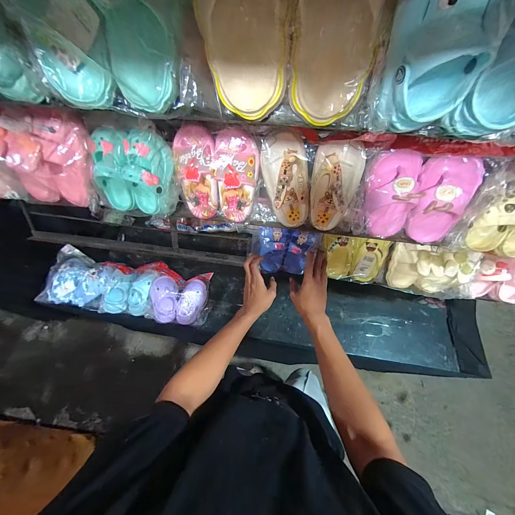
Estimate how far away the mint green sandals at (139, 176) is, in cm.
44.9
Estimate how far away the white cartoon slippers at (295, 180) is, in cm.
43.4
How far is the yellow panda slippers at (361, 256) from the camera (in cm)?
63.7
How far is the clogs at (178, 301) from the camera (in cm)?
78.7
